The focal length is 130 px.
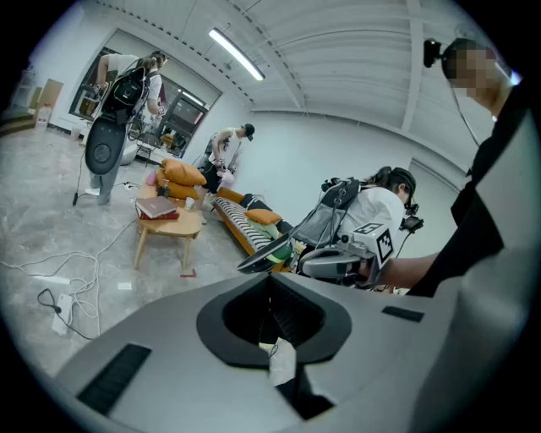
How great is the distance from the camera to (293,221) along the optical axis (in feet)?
6.441

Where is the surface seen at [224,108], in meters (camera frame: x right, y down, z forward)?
(-1.213, -2.847, 2.825)

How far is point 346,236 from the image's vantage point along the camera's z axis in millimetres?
241

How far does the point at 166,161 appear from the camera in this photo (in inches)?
39.22

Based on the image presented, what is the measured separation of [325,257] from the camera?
0.204 metres

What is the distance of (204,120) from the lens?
2730mm

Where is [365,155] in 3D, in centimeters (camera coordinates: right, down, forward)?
(140.9, -83.6, 150.7)

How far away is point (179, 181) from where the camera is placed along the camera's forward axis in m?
0.972

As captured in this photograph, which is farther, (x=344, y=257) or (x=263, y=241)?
(x=263, y=241)

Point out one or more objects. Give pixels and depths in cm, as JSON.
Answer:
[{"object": "book", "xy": [156, 206], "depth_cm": 64.6}, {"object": "sofa", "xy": [243, 222], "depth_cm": 172.1}, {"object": "table", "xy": [171, 227], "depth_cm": 69.8}]

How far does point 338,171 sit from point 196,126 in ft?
12.206

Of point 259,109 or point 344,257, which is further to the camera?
point 259,109

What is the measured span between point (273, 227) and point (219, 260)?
79.9cm

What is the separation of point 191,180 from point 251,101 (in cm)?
363.2

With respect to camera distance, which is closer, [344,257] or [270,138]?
[344,257]

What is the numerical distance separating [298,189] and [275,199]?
0.437 m

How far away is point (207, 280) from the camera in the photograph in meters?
1.024

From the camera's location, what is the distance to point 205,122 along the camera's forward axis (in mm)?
2774
